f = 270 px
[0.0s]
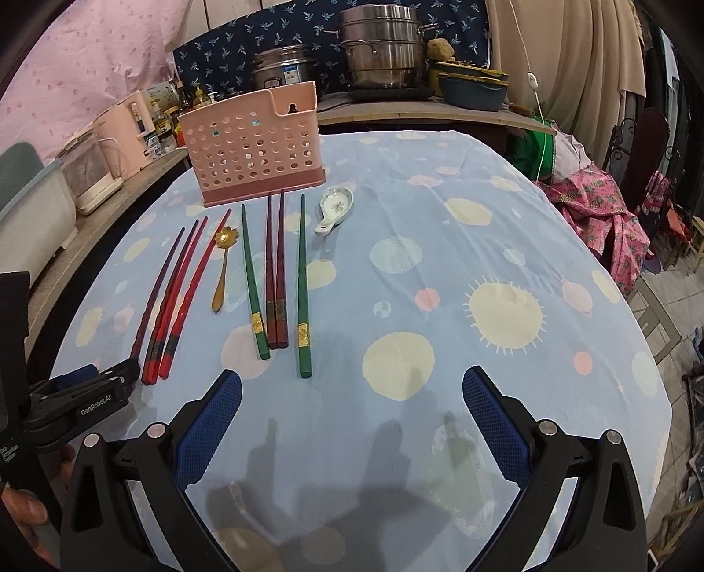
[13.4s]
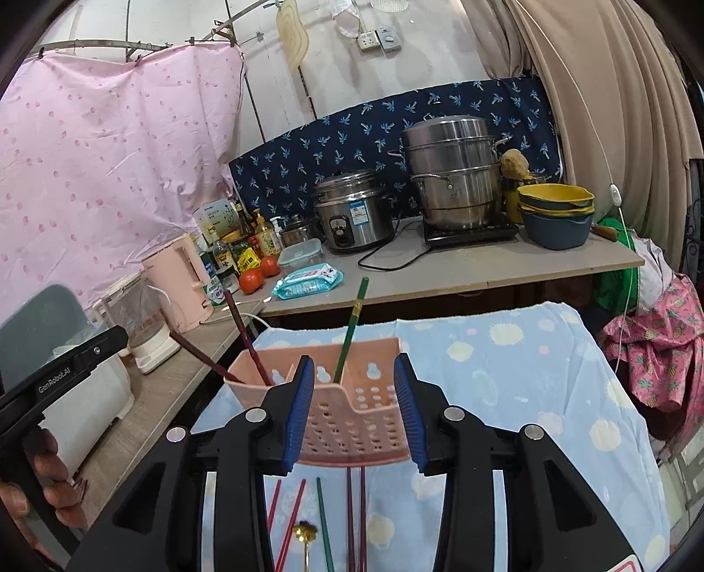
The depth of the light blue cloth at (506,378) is 13.4 inches.
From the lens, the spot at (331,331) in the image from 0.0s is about 7.6 inches away.
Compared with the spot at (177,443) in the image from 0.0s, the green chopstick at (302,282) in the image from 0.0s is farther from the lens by 6.4 inches.
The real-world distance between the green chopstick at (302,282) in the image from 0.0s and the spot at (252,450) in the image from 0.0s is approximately 5.4 inches.
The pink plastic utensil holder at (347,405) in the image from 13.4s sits 9.4 inches from the camera.
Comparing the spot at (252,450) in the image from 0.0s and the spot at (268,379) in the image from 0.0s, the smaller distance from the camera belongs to the spot at (252,450) in the image from 0.0s.
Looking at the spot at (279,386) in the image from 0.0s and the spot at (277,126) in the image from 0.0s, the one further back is the spot at (277,126) in the image from 0.0s.
